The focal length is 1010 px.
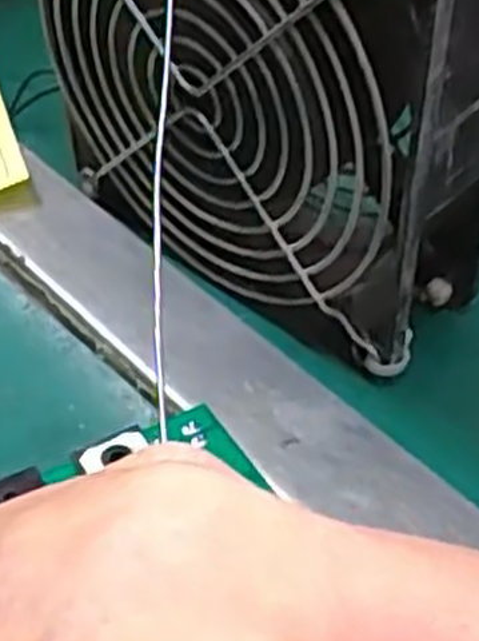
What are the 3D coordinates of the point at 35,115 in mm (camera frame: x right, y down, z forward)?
(-68, -68, 332)

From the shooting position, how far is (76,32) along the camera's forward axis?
0.262 m

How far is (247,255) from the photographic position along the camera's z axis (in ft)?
0.843

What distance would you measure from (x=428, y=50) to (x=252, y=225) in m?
0.075

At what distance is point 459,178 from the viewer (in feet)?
0.732

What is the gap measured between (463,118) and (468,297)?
0.068 meters

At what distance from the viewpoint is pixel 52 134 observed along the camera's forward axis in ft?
1.078

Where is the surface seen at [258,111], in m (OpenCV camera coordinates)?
(0.004, -0.047, 0.229)

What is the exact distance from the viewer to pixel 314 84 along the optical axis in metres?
0.213

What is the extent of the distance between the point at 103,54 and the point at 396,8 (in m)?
0.094

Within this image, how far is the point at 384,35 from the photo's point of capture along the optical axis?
0.628 ft

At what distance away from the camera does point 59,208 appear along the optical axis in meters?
0.304

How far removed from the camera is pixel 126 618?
86 mm

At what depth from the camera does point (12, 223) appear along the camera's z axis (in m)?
0.298

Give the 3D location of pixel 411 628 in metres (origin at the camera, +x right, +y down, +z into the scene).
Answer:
(0.016, 0.028, 0.095)
